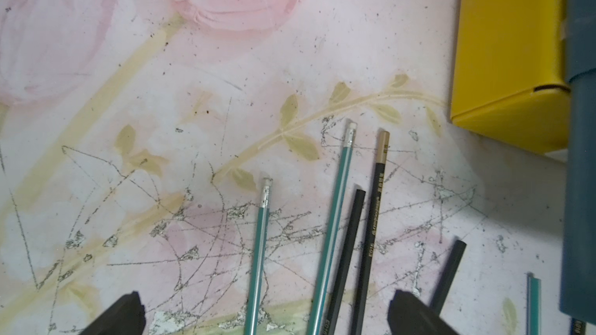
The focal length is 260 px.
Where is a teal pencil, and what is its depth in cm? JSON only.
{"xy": [330, 238], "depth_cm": 18.7}
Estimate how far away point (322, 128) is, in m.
0.204
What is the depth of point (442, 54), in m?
0.237
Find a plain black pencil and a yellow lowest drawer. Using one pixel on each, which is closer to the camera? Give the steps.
Plain black pencil: pixel (458, 248), depth ~ 20.6 cm
Yellow lowest drawer: pixel (511, 93), depth ~ 17.3 cm
Depths: 17.3 < 20.6
Answer: yellow lowest drawer
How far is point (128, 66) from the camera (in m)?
0.182
